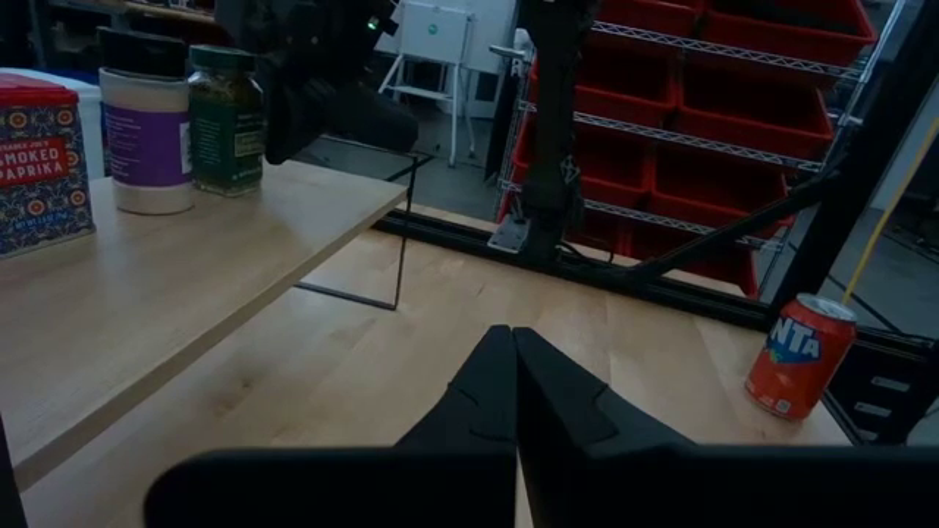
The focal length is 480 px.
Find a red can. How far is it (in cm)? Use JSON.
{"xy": [813, 335], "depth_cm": 47.2}
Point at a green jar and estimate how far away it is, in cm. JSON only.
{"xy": [226, 100], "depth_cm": 35.3}
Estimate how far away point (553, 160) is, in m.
0.64
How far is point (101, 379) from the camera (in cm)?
18.1
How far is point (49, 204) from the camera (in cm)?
25.5
